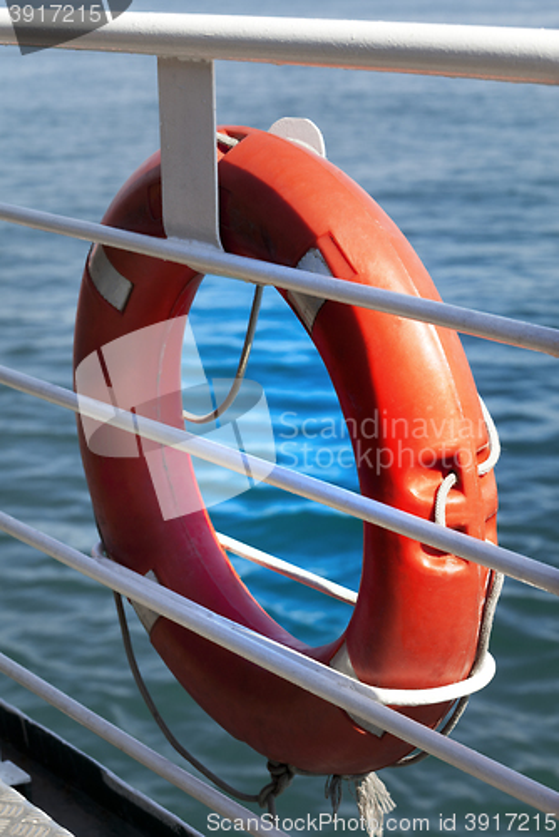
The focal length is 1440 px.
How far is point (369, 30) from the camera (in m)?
1.255
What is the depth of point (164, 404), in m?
1.945
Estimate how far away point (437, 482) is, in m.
1.605
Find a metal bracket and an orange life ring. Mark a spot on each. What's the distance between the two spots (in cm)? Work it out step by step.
Metal bracket: at (188, 149), depth: about 147.7 cm
Orange life ring: at (365, 379), depth: about 158.9 cm
Gap in the image plane: about 29.8 cm
Depth gap = 158.9 - 147.7 = 11.2 cm
Straight-line distance = sqrt(gap in the image plane^2 + depth gap^2) = sqrt(29.8^2 + 11.2^2) = 31.8 cm
